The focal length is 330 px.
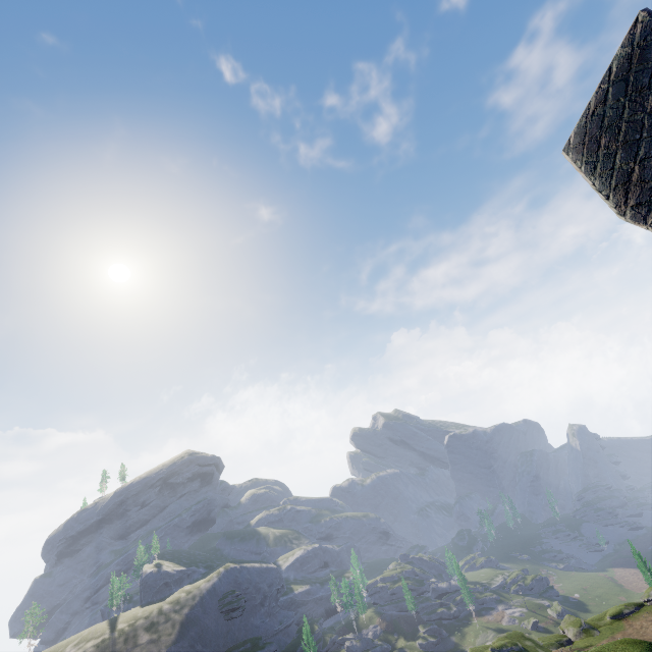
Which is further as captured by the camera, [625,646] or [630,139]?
[625,646]

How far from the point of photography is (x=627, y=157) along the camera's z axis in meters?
3.45

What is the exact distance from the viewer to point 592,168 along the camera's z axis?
373 centimetres

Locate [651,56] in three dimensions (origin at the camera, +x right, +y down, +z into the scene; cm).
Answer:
(323, -267, 323)

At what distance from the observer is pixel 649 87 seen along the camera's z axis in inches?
128

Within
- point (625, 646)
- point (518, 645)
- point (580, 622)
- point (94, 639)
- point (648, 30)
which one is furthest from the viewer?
point (94, 639)

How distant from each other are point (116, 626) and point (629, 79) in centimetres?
12018

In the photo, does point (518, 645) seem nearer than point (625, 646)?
No

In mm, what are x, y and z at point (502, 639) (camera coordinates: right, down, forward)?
(25008, 44323, 46125)

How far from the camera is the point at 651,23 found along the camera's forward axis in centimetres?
321

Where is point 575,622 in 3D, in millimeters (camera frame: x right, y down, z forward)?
(36938, 44038, 48344)

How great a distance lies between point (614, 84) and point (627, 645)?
39.4 m

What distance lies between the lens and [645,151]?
10.9 feet

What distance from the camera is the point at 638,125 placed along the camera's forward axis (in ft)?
11.0

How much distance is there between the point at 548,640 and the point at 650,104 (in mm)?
70741

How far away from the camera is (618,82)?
3.47 m

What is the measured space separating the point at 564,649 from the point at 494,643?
8.66 metres

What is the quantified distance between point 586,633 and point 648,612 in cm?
1021

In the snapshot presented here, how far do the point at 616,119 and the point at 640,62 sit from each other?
499 mm

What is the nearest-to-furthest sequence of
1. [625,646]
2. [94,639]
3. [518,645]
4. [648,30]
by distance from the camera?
[648,30]
[625,646]
[518,645]
[94,639]

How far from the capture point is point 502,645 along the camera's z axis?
44.6 meters

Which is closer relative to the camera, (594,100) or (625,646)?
(594,100)

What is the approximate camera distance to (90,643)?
74.8 metres
